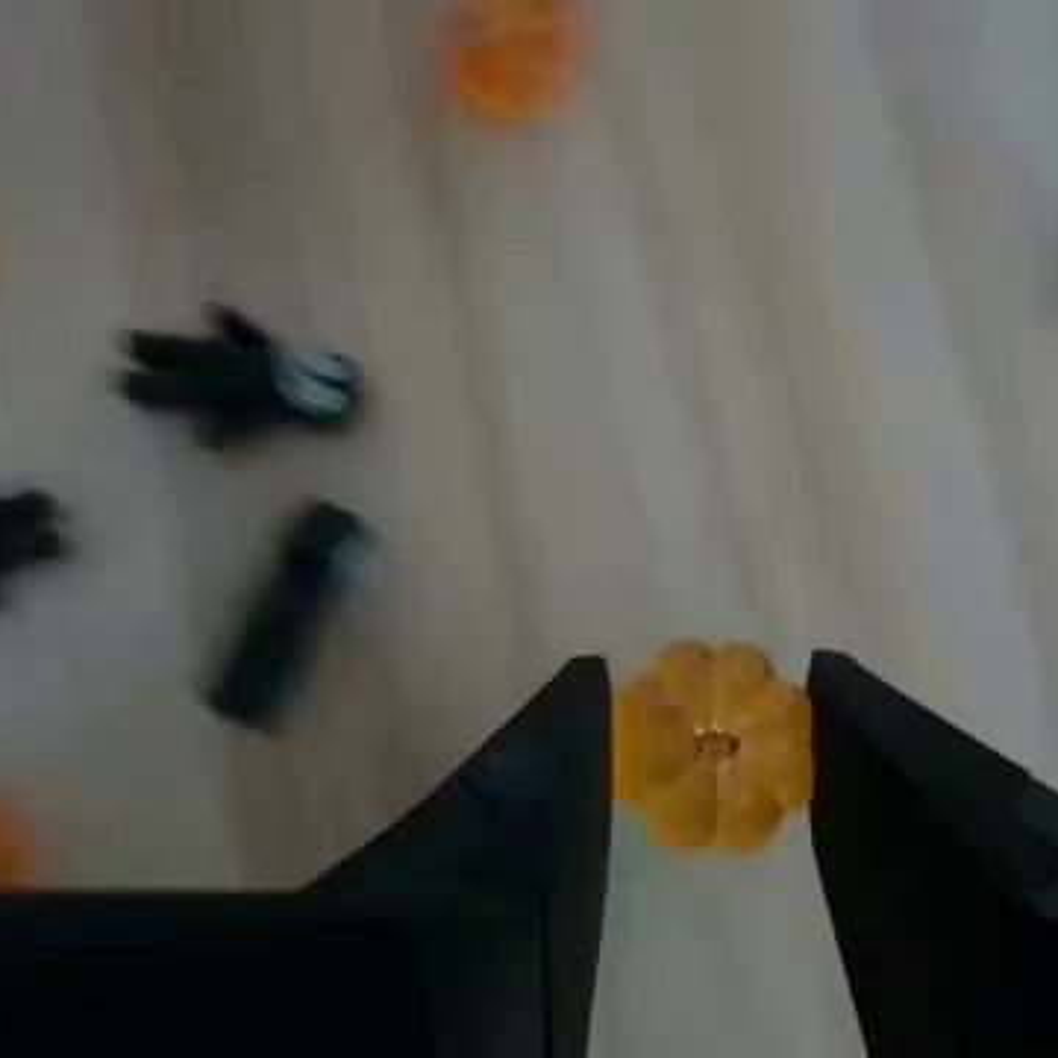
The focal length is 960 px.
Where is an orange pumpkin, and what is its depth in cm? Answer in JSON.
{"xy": [712, 759], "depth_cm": 10.2}
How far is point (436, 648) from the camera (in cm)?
15.2
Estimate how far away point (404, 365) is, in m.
0.156
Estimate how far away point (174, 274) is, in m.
0.149
